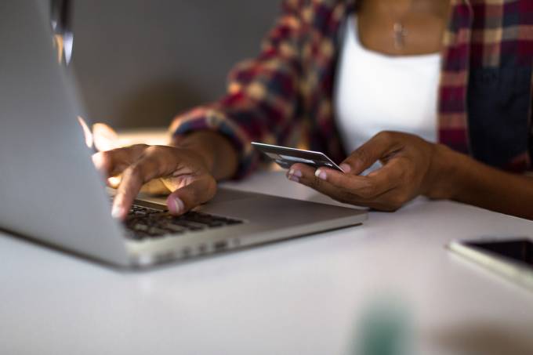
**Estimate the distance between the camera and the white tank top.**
107.0cm

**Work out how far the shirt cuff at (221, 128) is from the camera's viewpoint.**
100.5cm

